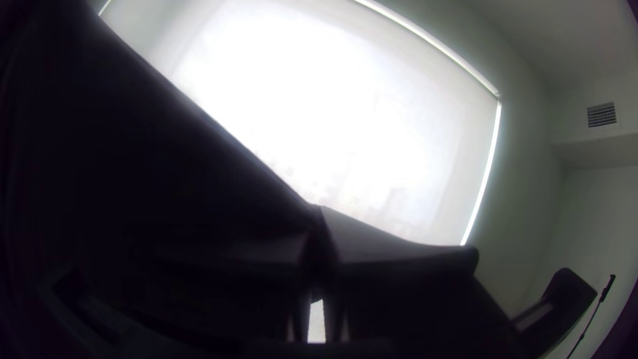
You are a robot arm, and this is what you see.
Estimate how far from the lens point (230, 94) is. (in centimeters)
Roughly 59.9 cm.
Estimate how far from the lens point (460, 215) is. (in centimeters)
Roughly 68.8 cm.
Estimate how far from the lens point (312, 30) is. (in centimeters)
Roughly 62.9 cm.
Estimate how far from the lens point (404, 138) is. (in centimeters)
Roughly 65.7 cm.
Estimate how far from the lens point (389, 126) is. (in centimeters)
Roughly 65.1 cm.
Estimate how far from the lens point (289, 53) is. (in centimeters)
Roughly 62.0 cm.
